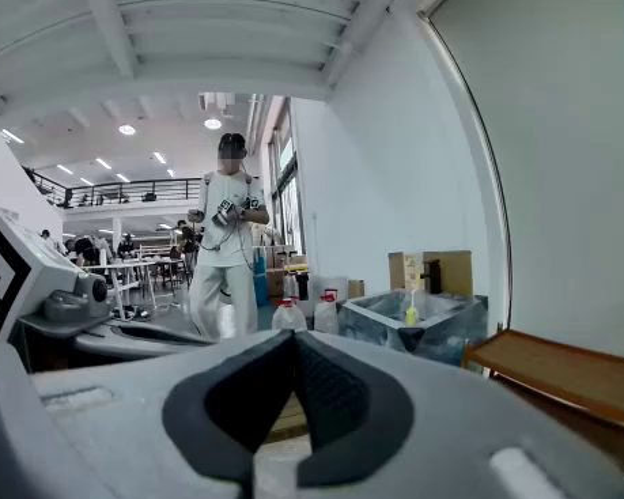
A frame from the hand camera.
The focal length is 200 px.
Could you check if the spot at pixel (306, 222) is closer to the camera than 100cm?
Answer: no
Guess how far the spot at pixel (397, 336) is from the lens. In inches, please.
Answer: 25.6in
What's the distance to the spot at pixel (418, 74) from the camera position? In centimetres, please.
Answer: 92.9cm
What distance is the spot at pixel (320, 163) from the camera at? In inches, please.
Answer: 92.2in
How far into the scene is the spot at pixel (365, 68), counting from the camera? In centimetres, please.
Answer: 131.4cm
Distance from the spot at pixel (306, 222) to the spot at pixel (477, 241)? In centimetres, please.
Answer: 226.0cm
